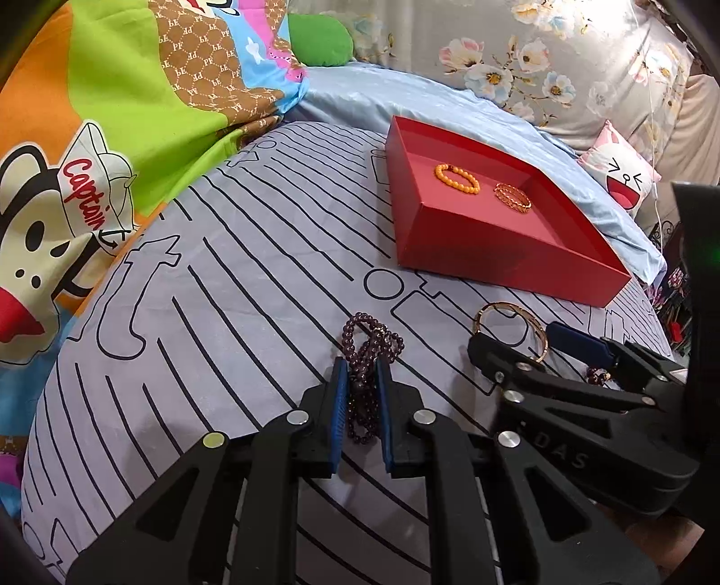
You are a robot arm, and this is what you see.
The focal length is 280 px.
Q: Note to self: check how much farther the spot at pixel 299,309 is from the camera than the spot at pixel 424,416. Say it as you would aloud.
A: seven centimetres
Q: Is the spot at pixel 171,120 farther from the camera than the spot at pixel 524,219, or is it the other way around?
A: the spot at pixel 524,219
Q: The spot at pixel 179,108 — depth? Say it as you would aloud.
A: twenty-one centimetres
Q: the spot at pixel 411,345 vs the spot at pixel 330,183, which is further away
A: the spot at pixel 330,183
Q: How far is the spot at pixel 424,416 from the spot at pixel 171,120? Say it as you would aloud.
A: thirty-three centimetres
